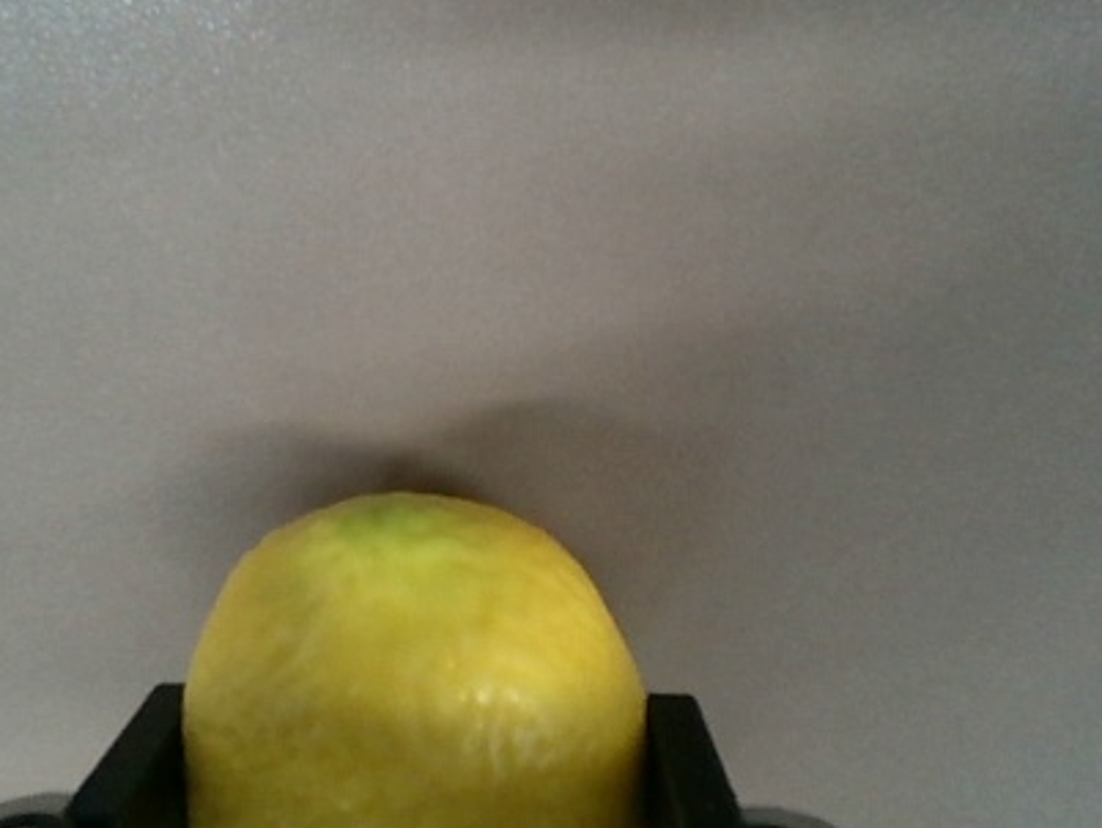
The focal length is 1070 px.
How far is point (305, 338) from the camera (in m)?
0.164
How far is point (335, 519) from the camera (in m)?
0.147
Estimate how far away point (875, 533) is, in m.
0.173
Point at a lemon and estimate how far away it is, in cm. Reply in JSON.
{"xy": [418, 703], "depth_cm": 12.7}
